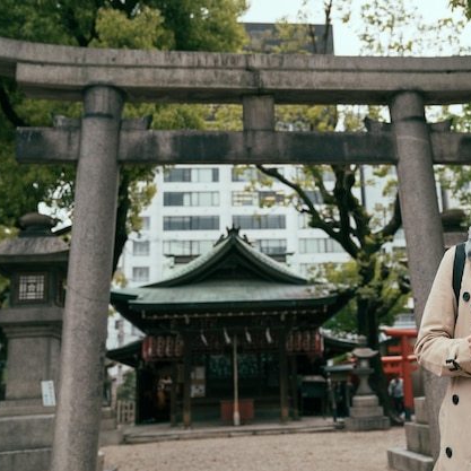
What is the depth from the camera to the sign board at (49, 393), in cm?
807.0
